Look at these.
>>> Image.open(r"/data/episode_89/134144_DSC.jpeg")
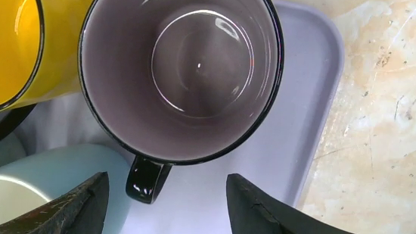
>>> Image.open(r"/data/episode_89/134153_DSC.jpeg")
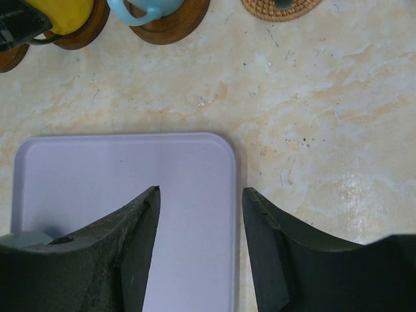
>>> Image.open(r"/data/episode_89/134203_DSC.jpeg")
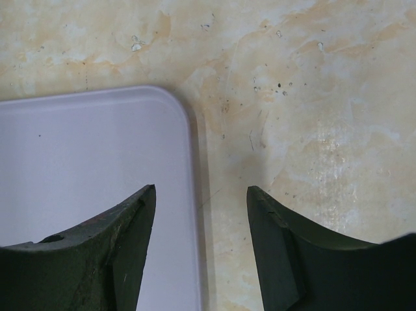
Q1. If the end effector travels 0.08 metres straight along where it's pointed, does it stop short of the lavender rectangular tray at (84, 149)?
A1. no

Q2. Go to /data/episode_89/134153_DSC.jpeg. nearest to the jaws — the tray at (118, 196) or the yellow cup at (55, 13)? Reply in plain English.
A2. The tray sits closer.

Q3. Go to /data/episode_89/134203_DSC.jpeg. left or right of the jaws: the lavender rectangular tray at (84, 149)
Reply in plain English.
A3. Easy: left.

